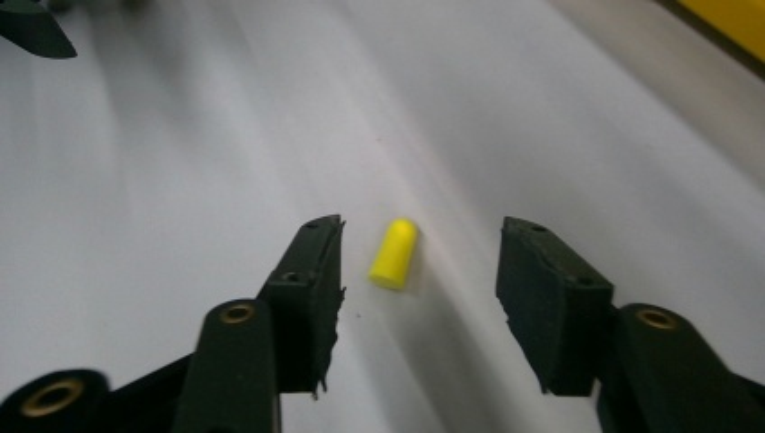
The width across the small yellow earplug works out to 1.2 centimetres.
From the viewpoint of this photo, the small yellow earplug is 13.4 centimetres away.
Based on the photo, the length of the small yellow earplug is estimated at 2.5 centimetres.
